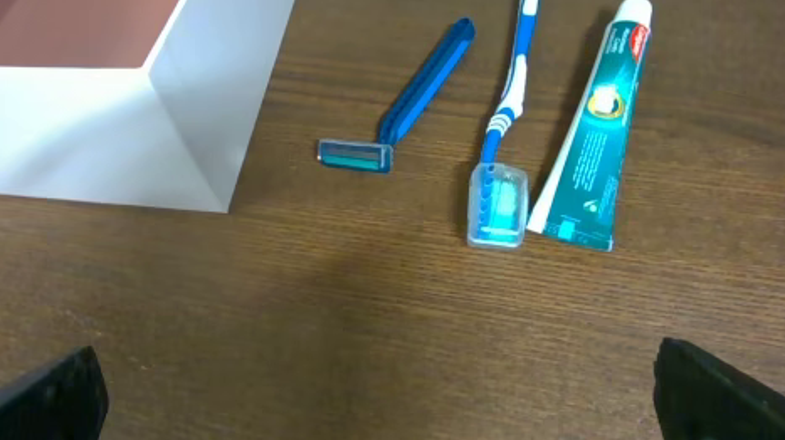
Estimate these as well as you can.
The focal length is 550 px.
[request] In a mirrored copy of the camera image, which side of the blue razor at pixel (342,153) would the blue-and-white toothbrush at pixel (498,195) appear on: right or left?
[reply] left
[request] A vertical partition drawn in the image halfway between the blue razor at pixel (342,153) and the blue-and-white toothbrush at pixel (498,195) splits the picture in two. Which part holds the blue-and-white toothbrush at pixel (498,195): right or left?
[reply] right
